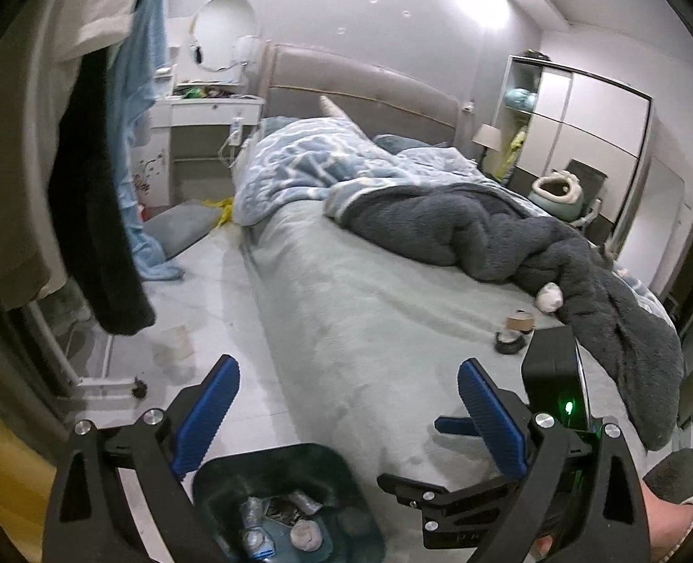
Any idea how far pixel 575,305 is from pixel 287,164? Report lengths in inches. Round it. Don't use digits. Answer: thirty-one inches
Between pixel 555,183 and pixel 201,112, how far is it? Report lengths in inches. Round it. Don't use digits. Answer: ninety-four inches
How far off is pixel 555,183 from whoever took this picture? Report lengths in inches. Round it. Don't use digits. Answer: sixty-four inches
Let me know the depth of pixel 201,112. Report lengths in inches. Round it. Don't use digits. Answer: forty-four inches
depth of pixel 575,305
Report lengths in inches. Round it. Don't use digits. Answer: seventeen inches
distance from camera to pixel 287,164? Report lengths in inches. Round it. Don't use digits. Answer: twenty-nine inches
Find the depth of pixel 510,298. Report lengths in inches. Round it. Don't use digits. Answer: nineteen inches
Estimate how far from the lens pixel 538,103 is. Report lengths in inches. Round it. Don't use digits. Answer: seventy inches
